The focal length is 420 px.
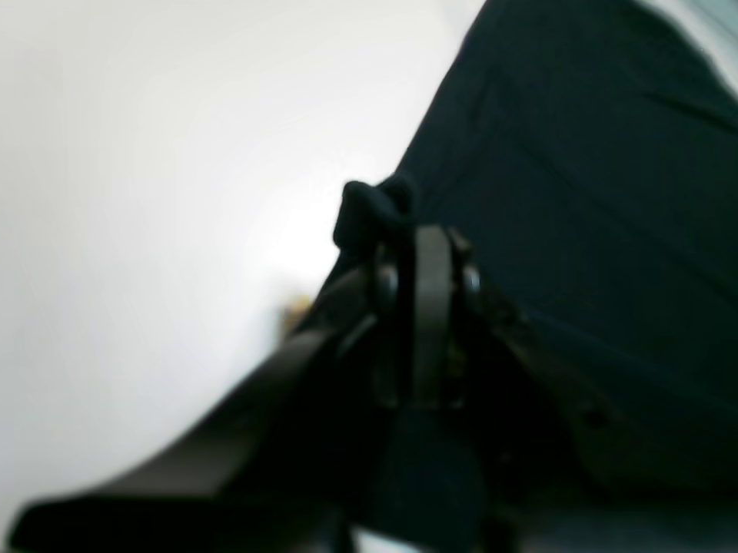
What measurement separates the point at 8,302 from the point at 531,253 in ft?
0.714

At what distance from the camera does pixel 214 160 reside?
18.8 cm

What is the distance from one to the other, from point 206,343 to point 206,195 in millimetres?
62

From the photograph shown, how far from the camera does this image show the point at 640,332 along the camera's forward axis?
214 millimetres

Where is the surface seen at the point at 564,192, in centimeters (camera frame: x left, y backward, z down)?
(-11.2, -22.9, -4.8)

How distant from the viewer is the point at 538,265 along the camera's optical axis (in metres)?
0.211

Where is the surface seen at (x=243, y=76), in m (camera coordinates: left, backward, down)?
(0.058, -0.203, -0.093)

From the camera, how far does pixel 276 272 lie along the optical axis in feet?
0.589

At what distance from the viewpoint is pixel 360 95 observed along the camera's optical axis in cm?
21.5

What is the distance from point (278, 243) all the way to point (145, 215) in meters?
0.051

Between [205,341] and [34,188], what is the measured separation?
0.085 meters

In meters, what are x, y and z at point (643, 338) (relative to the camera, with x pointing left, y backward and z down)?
(-0.150, -0.213, 0.034)

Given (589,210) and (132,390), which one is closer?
(132,390)

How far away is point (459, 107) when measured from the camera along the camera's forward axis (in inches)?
8.92

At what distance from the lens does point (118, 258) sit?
0.169 metres

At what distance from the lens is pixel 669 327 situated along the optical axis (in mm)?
218

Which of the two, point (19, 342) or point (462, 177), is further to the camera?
point (462, 177)

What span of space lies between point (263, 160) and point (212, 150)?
2.1 cm

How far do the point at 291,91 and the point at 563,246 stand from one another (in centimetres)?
16.0

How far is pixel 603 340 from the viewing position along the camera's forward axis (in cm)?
20.7

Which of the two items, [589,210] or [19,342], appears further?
[589,210]
